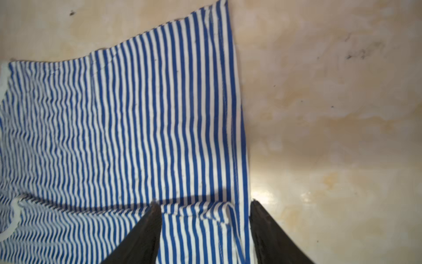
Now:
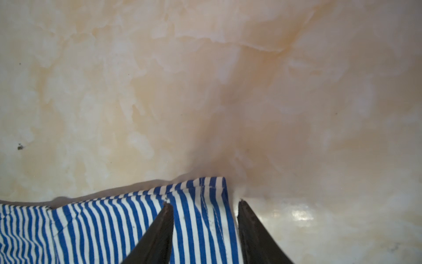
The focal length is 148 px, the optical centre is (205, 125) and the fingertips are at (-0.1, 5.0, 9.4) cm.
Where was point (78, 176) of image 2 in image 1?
[115, 28]
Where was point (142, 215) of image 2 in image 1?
[163, 46]
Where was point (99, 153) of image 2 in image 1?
[134, 6]
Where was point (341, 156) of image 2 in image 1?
out of view
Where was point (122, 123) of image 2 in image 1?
out of view
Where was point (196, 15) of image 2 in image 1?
out of view
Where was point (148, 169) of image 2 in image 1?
[171, 10]
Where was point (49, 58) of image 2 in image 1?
out of view
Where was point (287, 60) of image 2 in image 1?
out of view
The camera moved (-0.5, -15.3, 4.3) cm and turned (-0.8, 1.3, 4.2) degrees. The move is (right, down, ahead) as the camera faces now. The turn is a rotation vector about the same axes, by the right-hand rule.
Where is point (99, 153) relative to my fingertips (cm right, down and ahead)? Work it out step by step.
Match in image 1: (134, 6)
Lens distortion: small, but non-square pixels can throw off triangulation
Depth: about 13.1 cm
Right of the camera: about -9.3 cm
Down from the camera: about 2.3 cm
Offset = (right, down, depth) - fingertips = (-9.3, 2.3, 13.1) - (-0.1, 5.0, 9.4) = (-9.2, -2.7, 3.7) cm
Would the fingertips close on that exact spot? no
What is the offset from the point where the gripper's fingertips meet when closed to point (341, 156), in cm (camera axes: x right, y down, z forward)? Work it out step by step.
Match in image 1: out of view, so can't triangulate
Depth: about 9.2 cm
Right of the camera = (x - centre x) * depth / focal length = (341 - 205) * 9.2 / 148 = 8.5 cm
Down from the camera = (y - centre y) * depth / focal length = (156 - 125) * 9.2 / 148 = 1.9 cm
Offset = (right, down, depth) - fingertips = (8.5, 1.9, 9.2) - (-0.1, 5.0, 9.4) = (8.6, -3.1, -0.2) cm
Would the fingertips close on that exact spot? no
